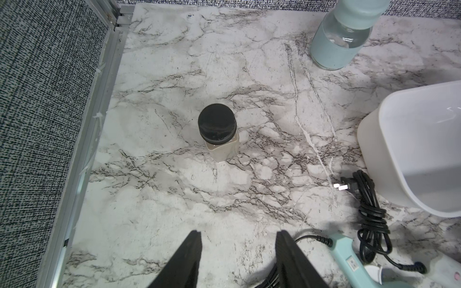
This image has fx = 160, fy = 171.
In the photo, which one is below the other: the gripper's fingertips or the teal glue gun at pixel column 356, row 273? The teal glue gun at pixel column 356, row 273
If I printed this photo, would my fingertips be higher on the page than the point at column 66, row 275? Yes
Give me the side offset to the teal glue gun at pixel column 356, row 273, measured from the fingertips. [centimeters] Right: 16 cm
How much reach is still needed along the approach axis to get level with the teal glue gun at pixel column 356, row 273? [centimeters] 6 cm
